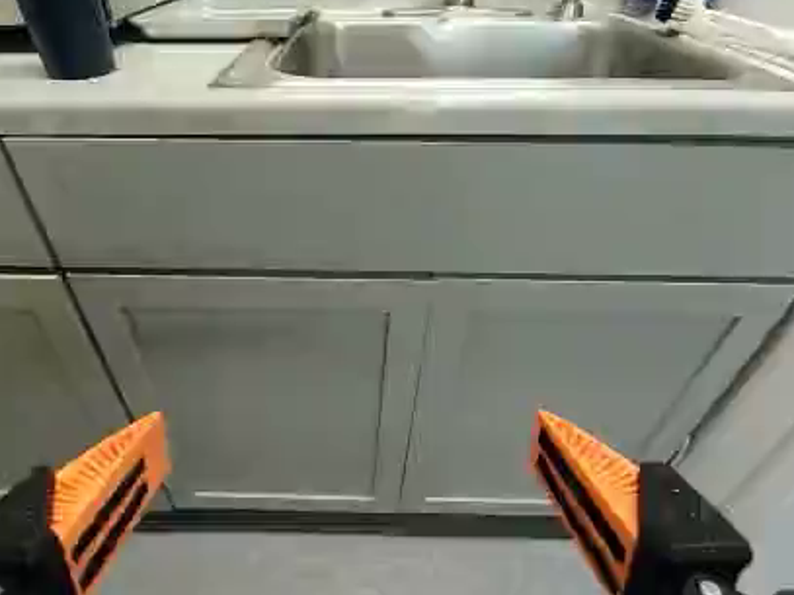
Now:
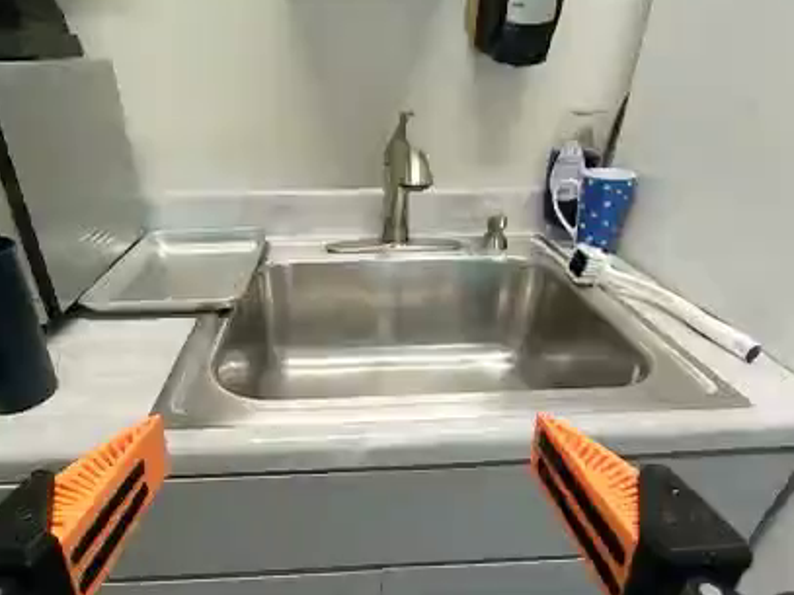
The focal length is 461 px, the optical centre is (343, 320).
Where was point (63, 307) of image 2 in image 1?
[115, 17]
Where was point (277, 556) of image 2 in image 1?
[330, 246]
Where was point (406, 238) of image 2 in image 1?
[471, 2]
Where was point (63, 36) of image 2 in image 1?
out of view
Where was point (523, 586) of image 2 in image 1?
[570, 306]
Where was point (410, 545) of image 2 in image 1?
[462, 242]
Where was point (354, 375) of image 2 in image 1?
hidden
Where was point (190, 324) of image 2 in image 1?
[242, 47]
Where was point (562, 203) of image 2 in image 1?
out of view
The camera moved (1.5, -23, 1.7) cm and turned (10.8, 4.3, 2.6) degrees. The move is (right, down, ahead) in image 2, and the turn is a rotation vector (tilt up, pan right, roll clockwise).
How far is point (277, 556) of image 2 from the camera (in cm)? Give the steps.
In image 1: (330, 246)
Lens distortion: small
With the camera's turn undone = (330, 246) rotated by (-10.8, -4.3, -2.6) degrees = (294, 335)
Disparity in y = 335 − 556 = -221 px
Pixels from centre = 335 − 320 = 15 px
Depth = (focal length × move down − pixels from centre × move ahead) / disparity = (461 × (-23) − 15 × 1.7) / (-221) = (-10603 − 25.5) / (-221) = -10628.5 / (-221) = 48.1 cm
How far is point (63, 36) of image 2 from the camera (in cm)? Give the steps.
In image 1: out of view, so can't triangulate
Depth by eye ≈ 61.2 cm
